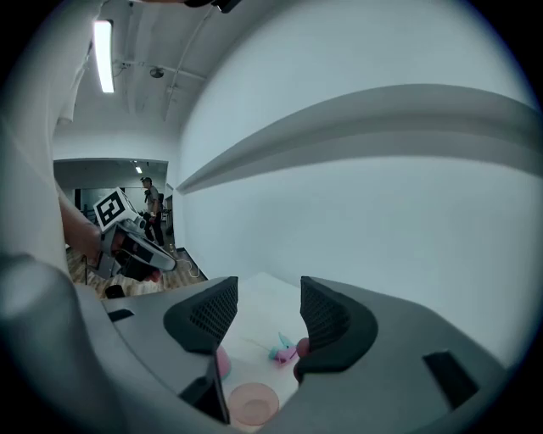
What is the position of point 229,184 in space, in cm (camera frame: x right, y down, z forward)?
(-32.4, -25.8, 103.0)

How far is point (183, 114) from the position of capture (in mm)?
2147

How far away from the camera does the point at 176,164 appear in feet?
8.100

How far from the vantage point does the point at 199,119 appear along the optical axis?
1.271m

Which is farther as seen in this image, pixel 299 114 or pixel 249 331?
pixel 299 114

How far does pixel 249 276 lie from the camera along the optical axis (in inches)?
34.43

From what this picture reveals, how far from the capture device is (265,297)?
0.482 meters

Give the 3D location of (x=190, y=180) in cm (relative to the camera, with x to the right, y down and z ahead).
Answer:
(-112.7, -51.0, 166.5)

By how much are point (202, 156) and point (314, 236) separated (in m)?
1.192

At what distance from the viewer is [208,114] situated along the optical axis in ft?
3.457

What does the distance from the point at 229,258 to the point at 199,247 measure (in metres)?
0.944

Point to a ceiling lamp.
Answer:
[103,55]

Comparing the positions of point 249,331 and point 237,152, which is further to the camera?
point 237,152

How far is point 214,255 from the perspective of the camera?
4.381ft

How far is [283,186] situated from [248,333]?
2.049ft

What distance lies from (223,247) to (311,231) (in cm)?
88.9

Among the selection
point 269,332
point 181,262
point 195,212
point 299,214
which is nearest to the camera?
point 269,332

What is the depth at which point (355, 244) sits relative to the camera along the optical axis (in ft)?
1.371
